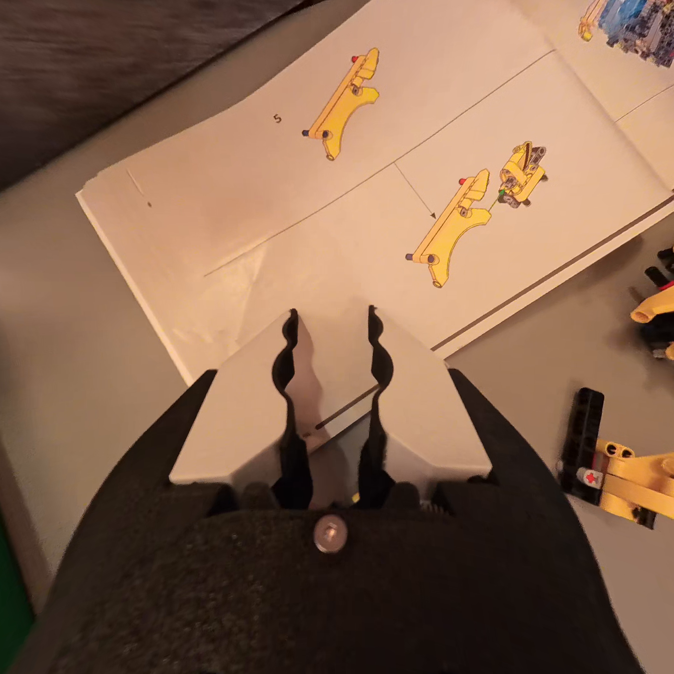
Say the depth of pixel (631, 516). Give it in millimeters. 127 millimeters
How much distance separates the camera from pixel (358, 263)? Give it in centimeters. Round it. 16 centimeters
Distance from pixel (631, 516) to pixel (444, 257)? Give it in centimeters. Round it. 15 centimeters
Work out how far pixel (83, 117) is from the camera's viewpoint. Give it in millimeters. 155 millimeters
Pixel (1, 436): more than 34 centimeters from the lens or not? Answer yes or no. No
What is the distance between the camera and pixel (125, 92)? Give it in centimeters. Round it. 16 centimeters
